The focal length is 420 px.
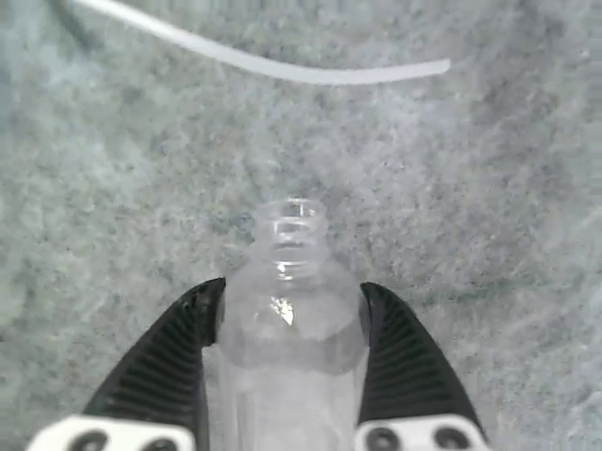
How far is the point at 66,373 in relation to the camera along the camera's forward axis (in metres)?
0.141

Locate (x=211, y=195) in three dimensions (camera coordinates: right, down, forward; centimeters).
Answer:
(-3.0, -0.9, 12.8)

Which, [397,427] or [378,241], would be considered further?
[378,241]

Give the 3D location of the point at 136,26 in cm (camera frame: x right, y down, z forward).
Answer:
(-4.5, -5.2, 11.1)

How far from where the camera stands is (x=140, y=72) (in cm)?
11.5

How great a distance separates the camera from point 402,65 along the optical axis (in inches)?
4.88

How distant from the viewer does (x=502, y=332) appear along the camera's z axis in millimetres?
159

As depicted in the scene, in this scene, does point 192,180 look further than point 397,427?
Yes

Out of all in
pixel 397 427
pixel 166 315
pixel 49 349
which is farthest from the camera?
pixel 49 349

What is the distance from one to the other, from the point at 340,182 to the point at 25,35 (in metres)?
0.093

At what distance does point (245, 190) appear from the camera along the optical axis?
0.424 ft

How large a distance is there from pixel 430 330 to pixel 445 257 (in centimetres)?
2.9

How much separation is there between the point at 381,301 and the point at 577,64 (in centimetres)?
9.5

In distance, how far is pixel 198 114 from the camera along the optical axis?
12.0cm

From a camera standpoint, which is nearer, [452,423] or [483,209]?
[452,423]

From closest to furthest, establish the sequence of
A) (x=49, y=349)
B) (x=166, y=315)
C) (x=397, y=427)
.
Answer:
(x=397, y=427)
(x=166, y=315)
(x=49, y=349)

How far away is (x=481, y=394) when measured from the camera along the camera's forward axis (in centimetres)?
16.7

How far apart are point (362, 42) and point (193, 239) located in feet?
0.252

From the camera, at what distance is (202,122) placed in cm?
12.1

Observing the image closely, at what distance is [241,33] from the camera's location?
0.379 feet

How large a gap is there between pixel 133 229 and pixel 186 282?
0.076ft

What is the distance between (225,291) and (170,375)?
4.0 cm

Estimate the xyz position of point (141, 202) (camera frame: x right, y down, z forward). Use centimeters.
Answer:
(-5.0, -0.7, 12.6)
